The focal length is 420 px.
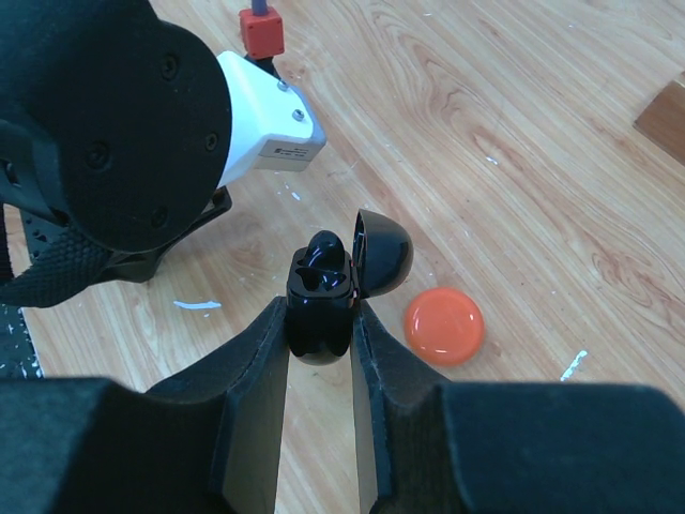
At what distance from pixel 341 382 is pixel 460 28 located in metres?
0.323

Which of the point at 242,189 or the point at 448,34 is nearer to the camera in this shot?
the point at 242,189

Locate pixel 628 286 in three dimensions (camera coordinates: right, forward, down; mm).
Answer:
(193, 275, 21)

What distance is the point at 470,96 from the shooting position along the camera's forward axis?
1.121 feet

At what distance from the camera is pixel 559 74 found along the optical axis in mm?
345

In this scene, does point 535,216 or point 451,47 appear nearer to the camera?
point 535,216

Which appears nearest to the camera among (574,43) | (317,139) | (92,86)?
(92,86)

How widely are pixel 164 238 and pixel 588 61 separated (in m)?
0.382

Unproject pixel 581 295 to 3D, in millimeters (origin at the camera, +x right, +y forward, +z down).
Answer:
(161, 275, 27)

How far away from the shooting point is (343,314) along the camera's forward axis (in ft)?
0.390

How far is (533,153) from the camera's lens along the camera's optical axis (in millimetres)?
318

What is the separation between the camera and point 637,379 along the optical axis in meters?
0.253

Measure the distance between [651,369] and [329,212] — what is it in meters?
0.232

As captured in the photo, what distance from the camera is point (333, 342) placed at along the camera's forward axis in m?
0.121

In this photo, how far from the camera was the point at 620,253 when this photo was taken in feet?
0.930

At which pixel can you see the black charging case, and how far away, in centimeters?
(319, 322), 11.8 centimeters

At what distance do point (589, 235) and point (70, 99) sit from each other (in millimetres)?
311

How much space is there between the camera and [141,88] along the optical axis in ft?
0.302
